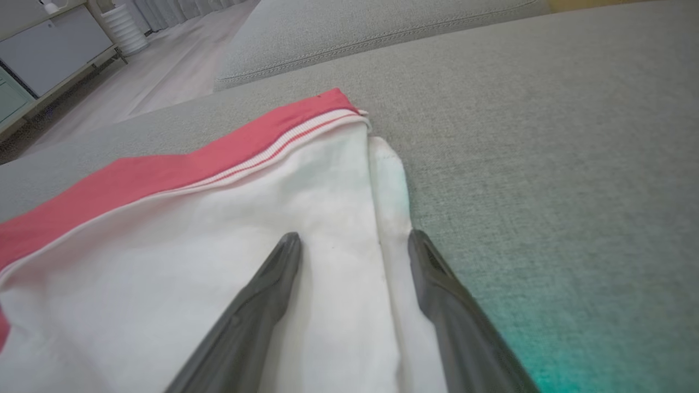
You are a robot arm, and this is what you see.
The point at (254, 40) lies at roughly 43.0 centimeters from the camera.
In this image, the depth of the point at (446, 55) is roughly 19.5 centimeters.
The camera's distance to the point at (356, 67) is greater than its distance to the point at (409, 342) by 13.6 centimeters.
